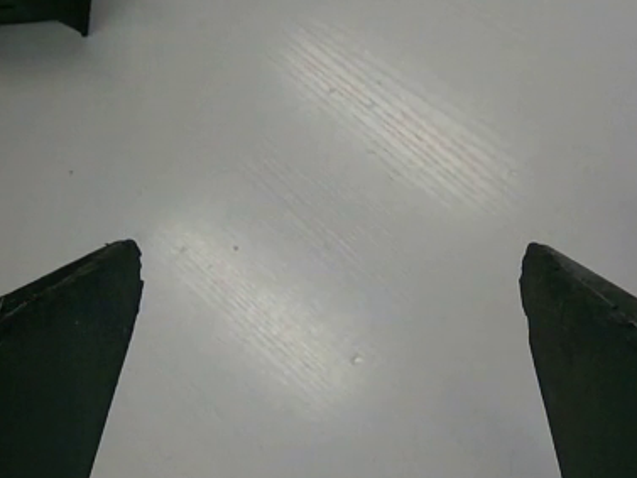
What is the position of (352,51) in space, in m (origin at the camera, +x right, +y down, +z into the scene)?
(0.022, -0.123, 0.427)

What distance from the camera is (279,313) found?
1.418 feet

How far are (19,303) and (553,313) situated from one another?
9.3 centimetres

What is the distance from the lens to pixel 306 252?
0.429 m

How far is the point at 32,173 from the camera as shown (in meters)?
0.513

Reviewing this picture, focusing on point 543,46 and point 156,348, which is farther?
point 156,348

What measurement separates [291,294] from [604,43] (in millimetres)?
244

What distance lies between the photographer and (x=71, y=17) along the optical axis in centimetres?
48.9

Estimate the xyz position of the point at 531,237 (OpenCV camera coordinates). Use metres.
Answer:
(0.123, -0.001, 0.380)

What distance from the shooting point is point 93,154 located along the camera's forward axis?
1.623 ft

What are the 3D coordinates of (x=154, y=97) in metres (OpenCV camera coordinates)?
(-0.119, -0.103, 0.480)

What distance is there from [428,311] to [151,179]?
216 millimetres

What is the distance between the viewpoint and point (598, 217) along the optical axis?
367mm

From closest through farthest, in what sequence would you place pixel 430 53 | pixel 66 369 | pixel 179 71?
pixel 66 369 < pixel 430 53 < pixel 179 71

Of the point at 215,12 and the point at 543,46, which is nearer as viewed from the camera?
the point at 543,46

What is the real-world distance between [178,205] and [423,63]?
0.634 feet

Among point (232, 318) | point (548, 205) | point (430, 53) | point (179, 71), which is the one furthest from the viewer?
point (179, 71)

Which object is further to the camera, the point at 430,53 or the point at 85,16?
the point at 85,16

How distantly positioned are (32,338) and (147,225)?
0.376 m

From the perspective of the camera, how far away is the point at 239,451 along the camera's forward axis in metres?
0.436

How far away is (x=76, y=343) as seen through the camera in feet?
0.398

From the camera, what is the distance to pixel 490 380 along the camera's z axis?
383mm

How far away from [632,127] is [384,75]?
15.3 cm
